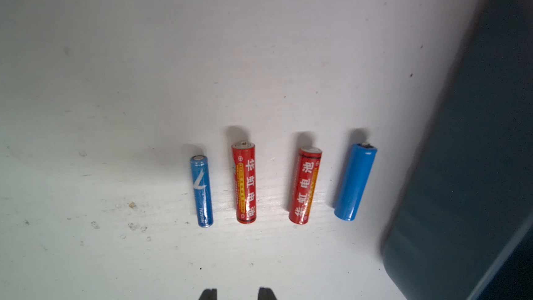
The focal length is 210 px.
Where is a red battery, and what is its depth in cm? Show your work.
Position in the image: (309, 153)
Opposite edges: (295, 223), (311, 147)
Size in pixels = sqrt((311 - 295)^2 + (223 - 147)^2) = 78 px
Actual size: about 4.8 cm
Distance from the camera = focal length * actual size / size in pixels = 210 * 4.8 / 78 = 12.9 cm
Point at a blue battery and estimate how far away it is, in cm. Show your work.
Position in the image: (362, 156)
Opposite edges: (341, 219), (366, 143)
Size in pixels = sqrt((366 - 341)^2 + (219 - 143)^2) = 80 px
Actual size: about 4.9 cm
Distance from the camera = focal length * actual size / size in pixels = 210 * 4.9 / 80 = 12.9 cm
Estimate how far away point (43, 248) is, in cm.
13.2
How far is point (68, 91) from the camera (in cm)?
10.0
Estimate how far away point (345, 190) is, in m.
0.137
